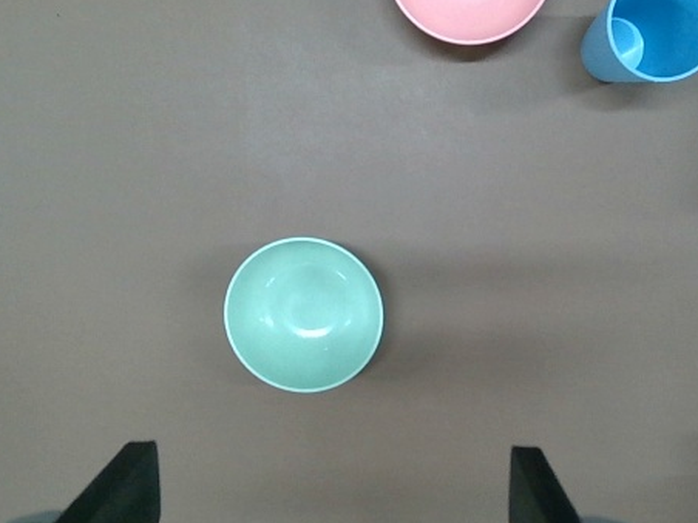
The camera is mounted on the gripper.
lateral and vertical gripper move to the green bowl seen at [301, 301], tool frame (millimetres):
57 left, 42 down
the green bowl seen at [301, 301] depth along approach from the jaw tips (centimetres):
39
